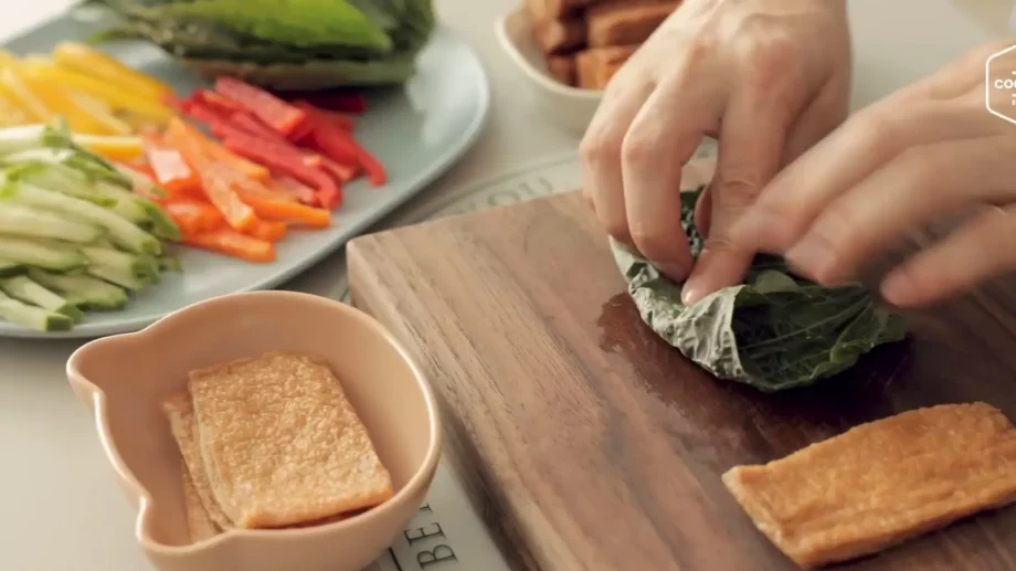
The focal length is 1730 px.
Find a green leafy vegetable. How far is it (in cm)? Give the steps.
Pixel: (760, 320)
Opposite edges: (628, 288), (900, 338)
Span in pixels = sqrt((900 - 628)**2 + (338 - 288)**2) = 277 px
Physical span ~ 9.0 cm
Depth = focal length * physical span / span in pixels = 1730 * 9.0 / 277 = 56.2 cm
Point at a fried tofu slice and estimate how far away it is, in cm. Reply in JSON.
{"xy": [892, 482], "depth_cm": 51.4}
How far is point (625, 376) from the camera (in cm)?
56.5
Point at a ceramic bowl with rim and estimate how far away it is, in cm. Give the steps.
Pixel: (158, 461)
Opposite edges: (74, 390), (433, 467)
Span in pixels = sqrt((433 - 74)**2 + (467 - 390)**2) = 367 px
Physical span ~ 11.2 cm
Depth = focal length * physical span / span in pixels = 1730 * 11.2 / 367 = 52.8 cm
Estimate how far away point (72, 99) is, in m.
0.702
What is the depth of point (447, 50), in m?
0.779
